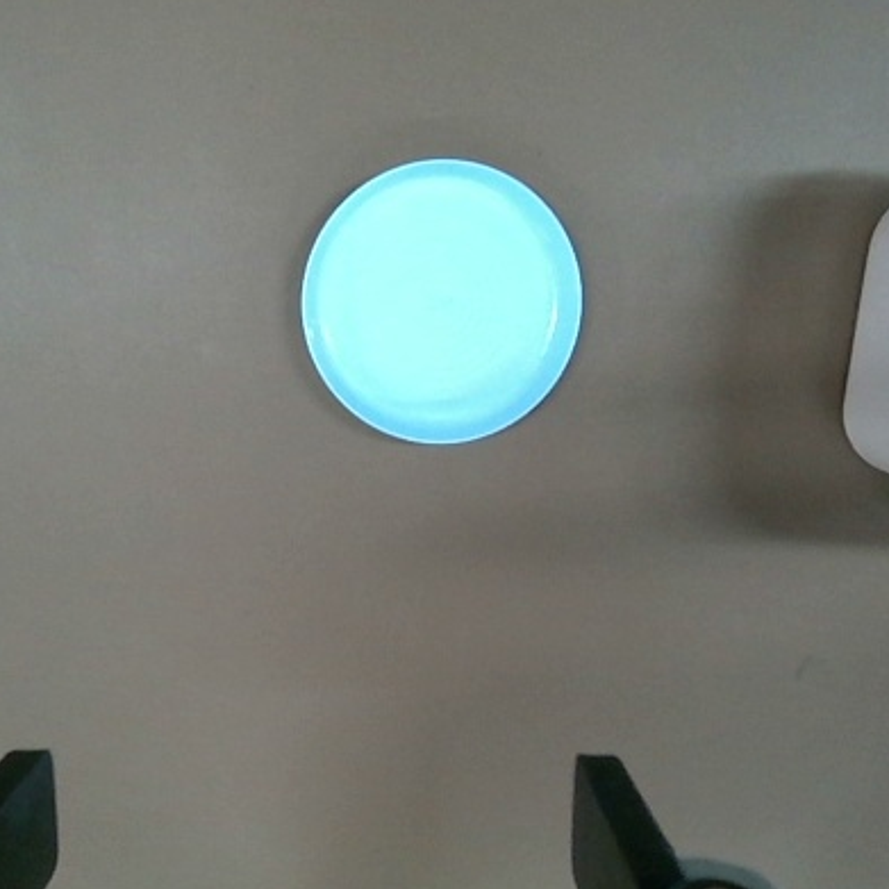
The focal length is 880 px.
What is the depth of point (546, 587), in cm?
64.1
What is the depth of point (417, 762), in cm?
66.4
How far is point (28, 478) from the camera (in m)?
0.615
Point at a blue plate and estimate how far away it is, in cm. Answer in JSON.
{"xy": [439, 292], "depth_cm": 59.5}
